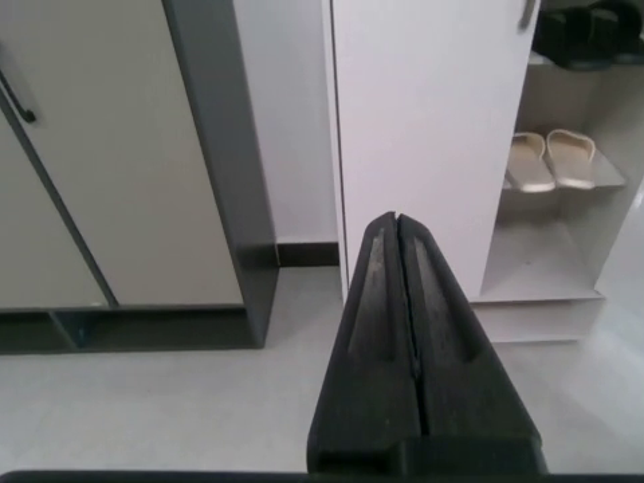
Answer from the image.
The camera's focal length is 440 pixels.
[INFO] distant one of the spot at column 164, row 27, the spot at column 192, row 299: The spot at column 192, row 299.
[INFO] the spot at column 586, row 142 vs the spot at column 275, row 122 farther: The spot at column 275, row 122.
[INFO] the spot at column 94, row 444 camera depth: 37 inches.
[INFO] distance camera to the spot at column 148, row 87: 26 inches.
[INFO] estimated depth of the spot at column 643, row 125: 28 inches.
